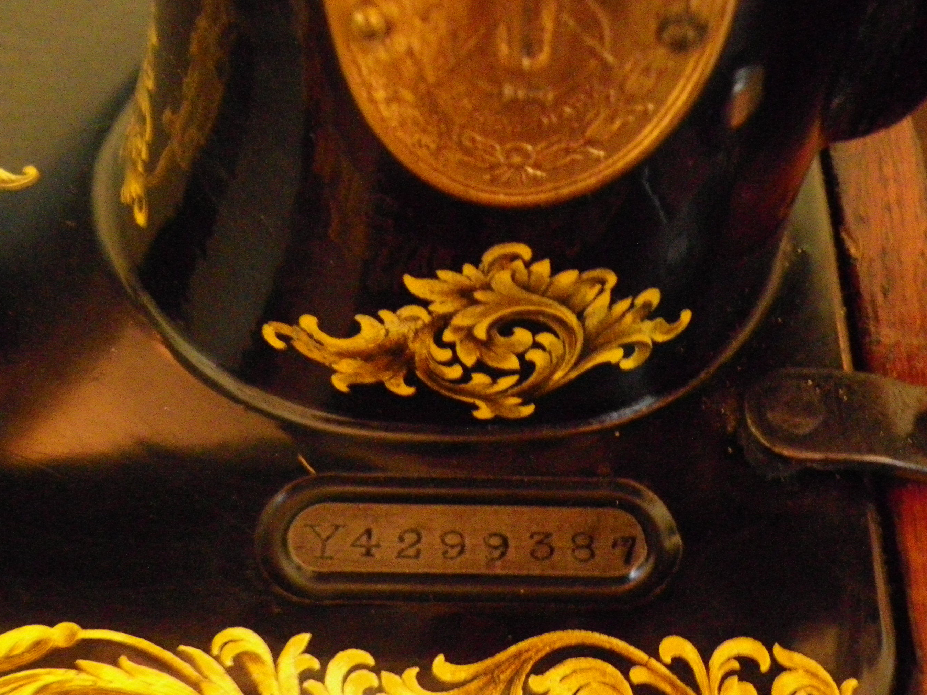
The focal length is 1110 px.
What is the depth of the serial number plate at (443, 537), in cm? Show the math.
Edge pixels: (257, 537), (682, 540)
True size: about 5.0 cm
Size in pixels = sqrt((682 - 257)^2 + (540 - 537)^2) = 425 px
Depth = focal length * true size / size in pixels = 1110 * 5.0 / 425 = 13.1 cm
